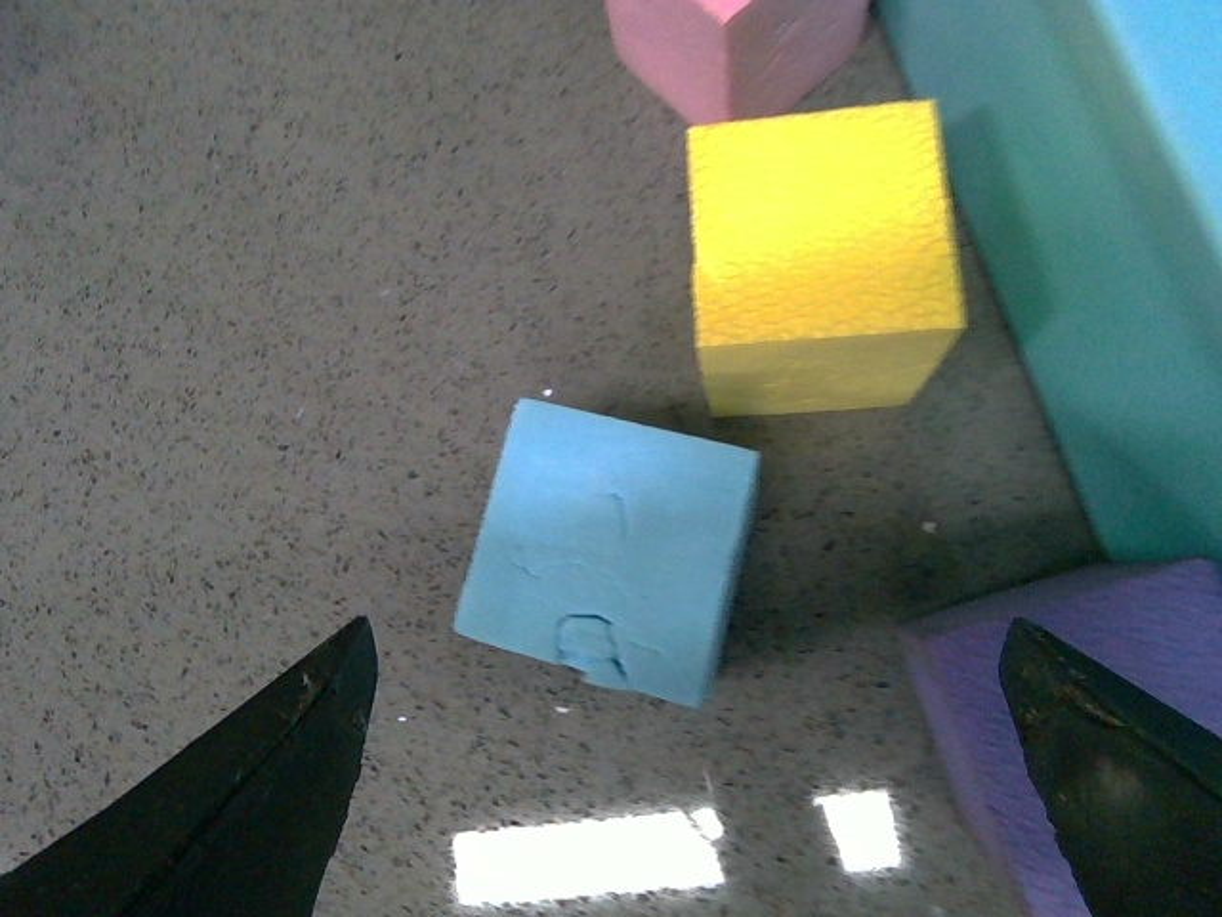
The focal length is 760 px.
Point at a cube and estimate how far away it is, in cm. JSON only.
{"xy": [825, 272], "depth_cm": 17.1}
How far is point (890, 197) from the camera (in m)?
0.17
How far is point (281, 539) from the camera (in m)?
0.25
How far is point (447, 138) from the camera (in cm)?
26.9
